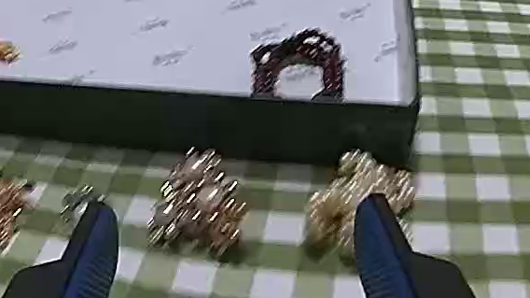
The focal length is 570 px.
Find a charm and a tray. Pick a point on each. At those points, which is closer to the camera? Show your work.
Charm: at (362, 176), depth ≈ 21.4 cm
Tray: at (134, 33), depth ≈ 35.7 cm
Depths: 21.4 < 35.7
Closer to the camera: charm
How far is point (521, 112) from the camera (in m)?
0.26
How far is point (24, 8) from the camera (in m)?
0.40
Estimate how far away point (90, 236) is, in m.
0.10
